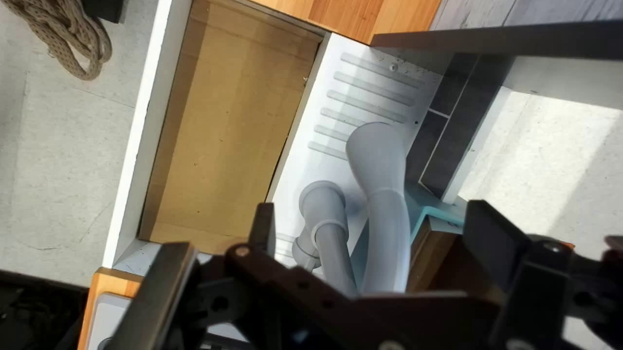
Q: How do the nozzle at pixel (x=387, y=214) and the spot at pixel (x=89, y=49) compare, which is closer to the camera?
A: the nozzle at pixel (x=387, y=214)
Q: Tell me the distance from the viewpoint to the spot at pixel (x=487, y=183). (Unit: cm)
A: roughly 111.1 cm
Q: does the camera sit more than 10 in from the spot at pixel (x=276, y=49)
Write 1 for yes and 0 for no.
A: 1
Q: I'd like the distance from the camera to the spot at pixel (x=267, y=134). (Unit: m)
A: roughly 0.459 m
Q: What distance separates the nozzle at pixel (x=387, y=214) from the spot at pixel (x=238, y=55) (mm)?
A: roughly 316 mm
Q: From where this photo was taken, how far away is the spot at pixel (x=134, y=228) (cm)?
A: roughly 45.4 cm
